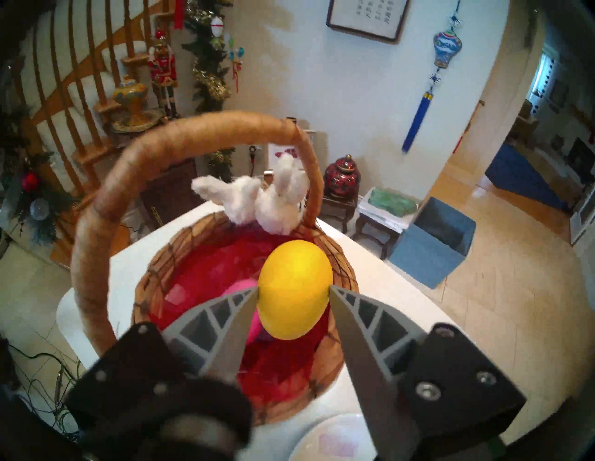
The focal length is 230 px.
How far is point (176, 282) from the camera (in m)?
0.237
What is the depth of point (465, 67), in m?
0.847
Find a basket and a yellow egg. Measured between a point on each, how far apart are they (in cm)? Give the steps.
Basket: pixel (341, 267), depth ≈ 25.0 cm
Yellow egg: pixel (295, 289), depth ≈ 11.7 cm
Difference across the image ≈ 5.4 cm
Depth difference = 25.0 − 11.7 = 13.3 cm
Total distance = √(difference across the image² + depth difference²) = √(5.4² + 13.3²) = 14.4 cm
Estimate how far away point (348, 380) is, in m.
0.272
